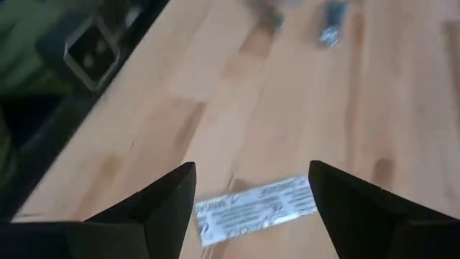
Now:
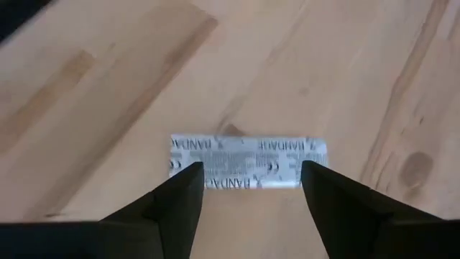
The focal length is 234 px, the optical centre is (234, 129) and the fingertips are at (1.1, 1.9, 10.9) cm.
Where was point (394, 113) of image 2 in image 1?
[353, 135]
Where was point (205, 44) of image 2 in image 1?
[201, 123]
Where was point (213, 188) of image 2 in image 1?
[237, 236]
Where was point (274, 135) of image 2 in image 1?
[271, 182]
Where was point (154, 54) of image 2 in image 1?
[166, 141]
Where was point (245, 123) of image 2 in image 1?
[246, 178]
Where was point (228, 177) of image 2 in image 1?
[245, 224]
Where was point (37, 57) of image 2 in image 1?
[81, 165]
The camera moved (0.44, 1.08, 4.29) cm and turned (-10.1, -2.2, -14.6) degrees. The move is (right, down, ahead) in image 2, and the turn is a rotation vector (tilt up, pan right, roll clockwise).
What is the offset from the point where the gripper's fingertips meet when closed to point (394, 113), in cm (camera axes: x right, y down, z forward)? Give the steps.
In image 1: (353, 135)
Lens distortion: small
With the camera's turn undone = (353, 135) rotated by (10.1, 2.2, 14.6) degrees = (364, 125)
Disparity in x = 364 - 394 = -30 px
Pixels from centre = 364 - 234 = 130 px
Depth = (focal length * move right - pixels from centre * move ahead) / disparity = (234 * 0.44 - 130 * 4.29) / (-30) = (102.96 - 557.7) / (-30) = -454.74 / (-30) = 15.2 cm
Right of the camera ~ 10.6 cm
Down from the camera ~ -1.0 cm
From the fingertips = (right, down, depth) - fingertips = (10.6, -1.0, 15.2) - (1.1, 1.9, 10.9) = (9.5, -2.9, 4.3) cm
Would the fingertips close on that exact spot? no
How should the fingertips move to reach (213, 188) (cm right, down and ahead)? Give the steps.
In image 1: (237, 236)
Lens distortion: small
With the camera's turn undone = (237, 236) rotated by (10.1, 2.2, 14.6) degrees = (225, 188)
Disparity in x = 225 - 213 = 12 px
Pixels from centre = 225 - 234 = -9 px
Depth = (focal length * move right - pixels from centre * move ahead) / disparity = (234 * 0.44 - (-9) * 4.29) / 12 = (102.96 - (-38.61)) / 12 = 141.57 / 12 = 11.8 cm
Right of the camera = (x - centre x) * depth / focal length = (213 - 234) * 11.8 / 234 = -1.1 cm
Down from the camera = (y - centre y) * depth / focal length = (188 - 129) * 11.8 / 234 = 3.0 cm
From the fingertips = (right, down, depth) - fingertips = (-1.1, 3.0, 11.8) - (1.1, 1.9, 10.9) = (-2.2, 1.1, 0.9) cm
Would the fingertips close on that exact spot? maybe
